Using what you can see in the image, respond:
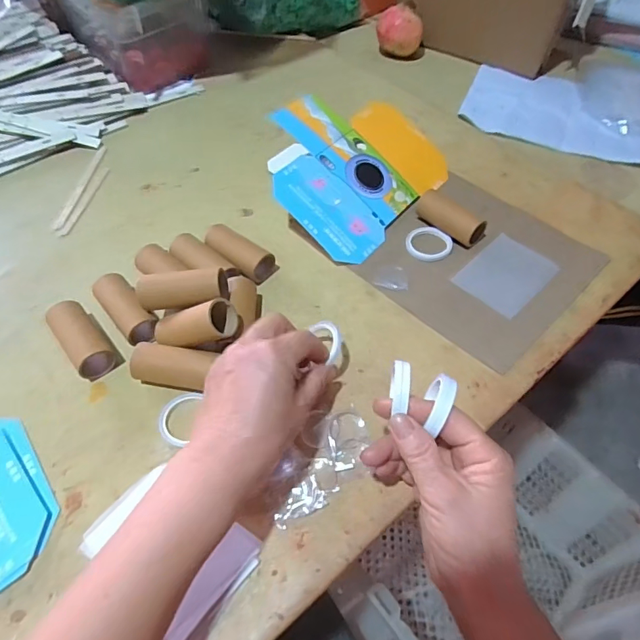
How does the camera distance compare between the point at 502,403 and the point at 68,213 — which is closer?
the point at 502,403

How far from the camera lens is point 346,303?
1.480 ft

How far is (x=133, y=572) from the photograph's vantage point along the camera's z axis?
235mm

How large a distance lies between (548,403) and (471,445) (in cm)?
106.8

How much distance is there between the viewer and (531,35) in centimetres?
71.8

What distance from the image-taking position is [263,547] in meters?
0.320

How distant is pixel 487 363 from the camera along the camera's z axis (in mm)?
407

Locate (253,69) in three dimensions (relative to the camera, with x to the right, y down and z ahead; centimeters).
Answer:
(-10.4, -39.4, 72.9)

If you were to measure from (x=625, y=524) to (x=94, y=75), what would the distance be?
3.538 feet

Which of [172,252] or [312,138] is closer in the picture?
[172,252]

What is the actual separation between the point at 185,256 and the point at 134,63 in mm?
393

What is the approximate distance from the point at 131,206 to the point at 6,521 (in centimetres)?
34.8

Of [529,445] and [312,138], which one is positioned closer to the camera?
[312,138]

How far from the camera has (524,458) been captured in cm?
83.7

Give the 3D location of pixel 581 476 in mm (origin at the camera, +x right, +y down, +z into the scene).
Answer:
(442, 264, 784)

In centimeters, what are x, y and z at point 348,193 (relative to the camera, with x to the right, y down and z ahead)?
(3.1, -13.8, 50.6)

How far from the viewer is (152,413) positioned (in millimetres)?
387

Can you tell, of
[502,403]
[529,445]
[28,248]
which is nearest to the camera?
[502,403]

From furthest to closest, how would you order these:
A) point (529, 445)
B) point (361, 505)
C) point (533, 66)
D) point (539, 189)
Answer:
1. point (529, 445)
2. point (533, 66)
3. point (539, 189)
4. point (361, 505)

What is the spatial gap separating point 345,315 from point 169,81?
20.09 inches

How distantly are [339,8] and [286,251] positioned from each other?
571 mm

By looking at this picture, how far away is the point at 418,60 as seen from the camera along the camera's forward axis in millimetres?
793

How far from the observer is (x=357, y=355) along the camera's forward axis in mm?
417
